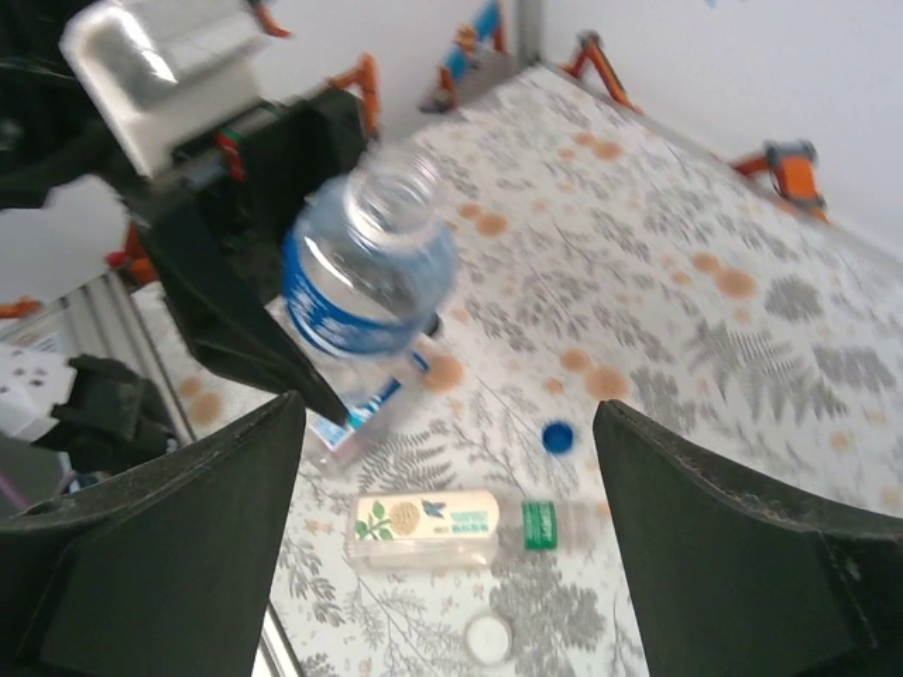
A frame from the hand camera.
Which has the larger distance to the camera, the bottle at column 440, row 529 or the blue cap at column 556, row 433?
blue cap
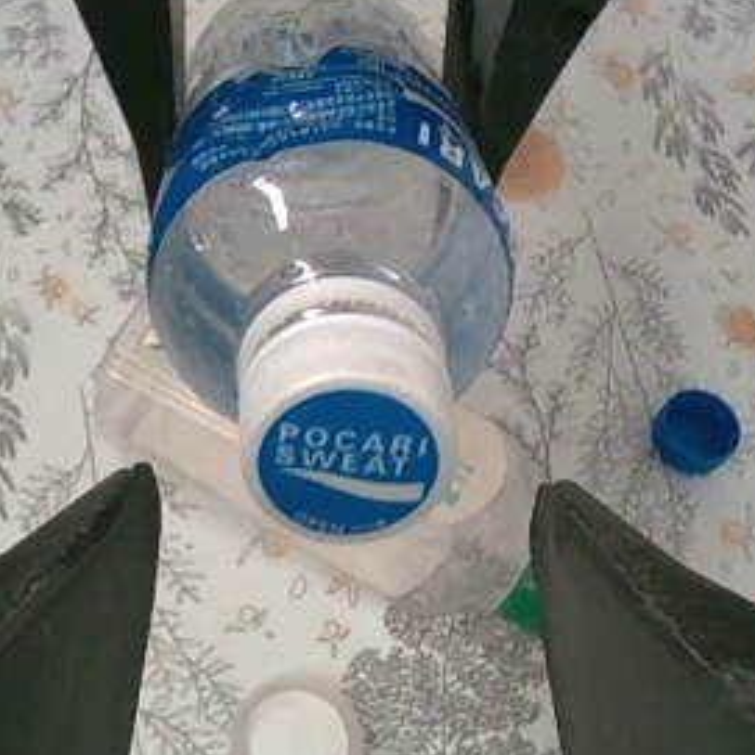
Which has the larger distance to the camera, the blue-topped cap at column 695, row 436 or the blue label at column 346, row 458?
blue-topped cap
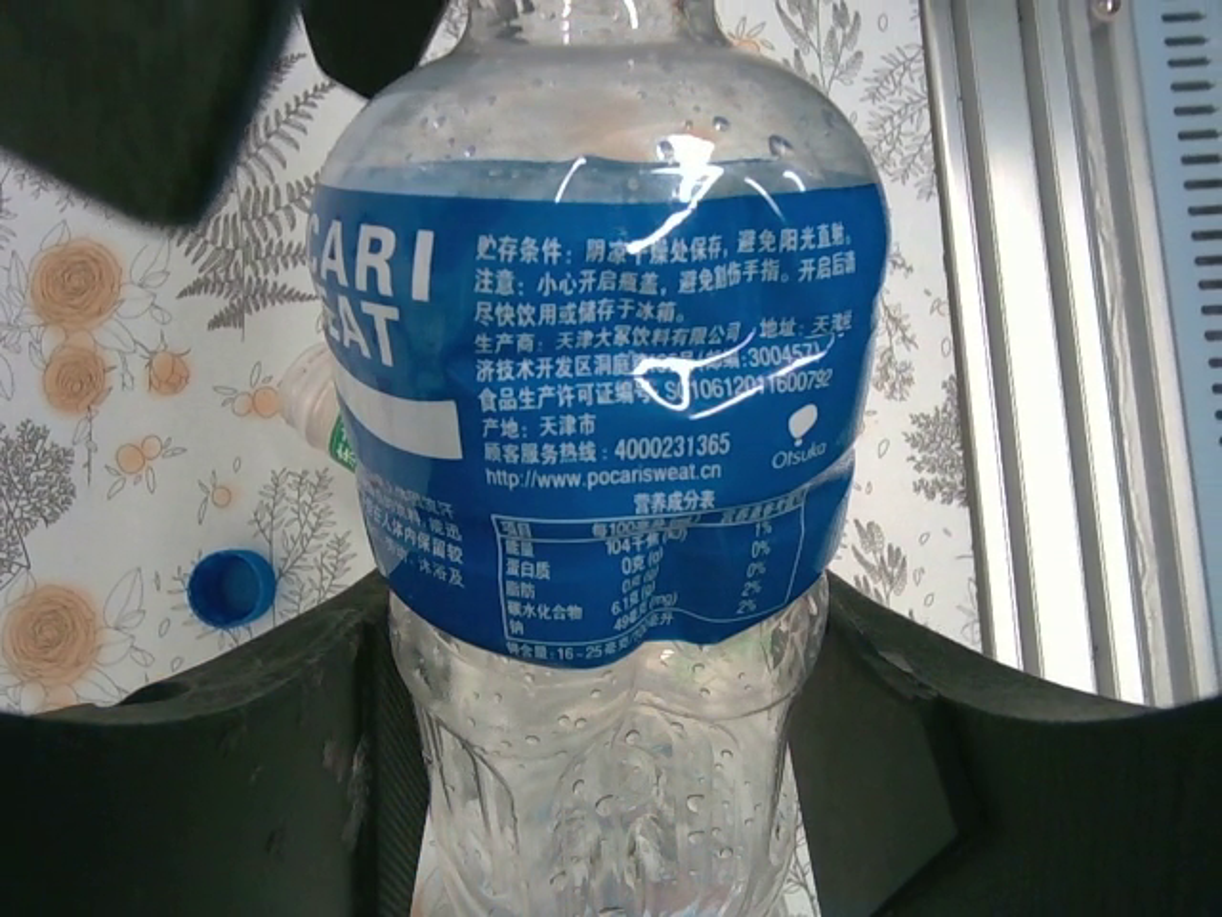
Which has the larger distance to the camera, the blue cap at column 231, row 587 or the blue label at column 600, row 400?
blue cap
